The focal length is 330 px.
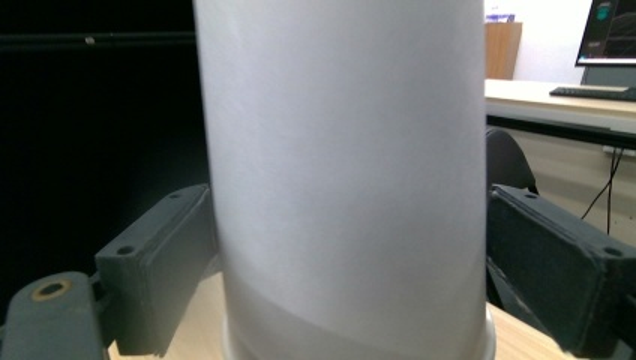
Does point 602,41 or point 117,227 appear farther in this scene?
point 602,41

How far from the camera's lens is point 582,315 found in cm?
6.4

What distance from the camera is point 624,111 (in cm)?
106.6

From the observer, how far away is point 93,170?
41.11 inches

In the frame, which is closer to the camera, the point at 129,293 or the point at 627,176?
the point at 129,293

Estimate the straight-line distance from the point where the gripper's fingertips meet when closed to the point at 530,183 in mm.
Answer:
1001

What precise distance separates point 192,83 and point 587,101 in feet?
4.832

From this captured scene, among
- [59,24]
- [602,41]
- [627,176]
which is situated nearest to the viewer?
[59,24]

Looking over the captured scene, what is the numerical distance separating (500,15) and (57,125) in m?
4.503

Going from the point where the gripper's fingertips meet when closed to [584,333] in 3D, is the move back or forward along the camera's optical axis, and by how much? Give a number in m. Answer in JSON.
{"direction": "back", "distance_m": 0.047}

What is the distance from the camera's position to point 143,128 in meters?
1.101

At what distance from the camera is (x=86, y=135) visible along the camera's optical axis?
39.55 inches

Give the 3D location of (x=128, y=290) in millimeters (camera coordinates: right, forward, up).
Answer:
(-38, 65, -22)

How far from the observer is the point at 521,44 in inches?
146.96

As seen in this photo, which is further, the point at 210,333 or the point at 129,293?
the point at 210,333

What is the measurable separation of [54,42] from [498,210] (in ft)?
3.864

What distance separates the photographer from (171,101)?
113.1cm

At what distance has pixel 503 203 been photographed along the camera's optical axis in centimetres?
8.2

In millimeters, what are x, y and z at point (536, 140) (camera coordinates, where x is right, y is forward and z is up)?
(909, 1346, 163)

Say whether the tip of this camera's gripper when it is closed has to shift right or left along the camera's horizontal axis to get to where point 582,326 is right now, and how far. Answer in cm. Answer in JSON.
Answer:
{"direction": "right", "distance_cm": 4.4}

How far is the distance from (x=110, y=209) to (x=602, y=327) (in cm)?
129.1

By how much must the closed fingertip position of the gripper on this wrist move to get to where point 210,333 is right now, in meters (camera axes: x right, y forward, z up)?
(-0.153, 0.327, -0.202)

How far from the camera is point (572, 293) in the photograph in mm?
65

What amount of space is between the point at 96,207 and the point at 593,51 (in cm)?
200.8

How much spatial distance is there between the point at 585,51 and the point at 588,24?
105mm

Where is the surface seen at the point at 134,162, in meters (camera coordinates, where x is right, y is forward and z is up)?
(-0.628, 1.113, 0.057)

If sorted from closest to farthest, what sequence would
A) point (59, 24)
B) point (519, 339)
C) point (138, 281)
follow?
point (138, 281) < point (519, 339) < point (59, 24)
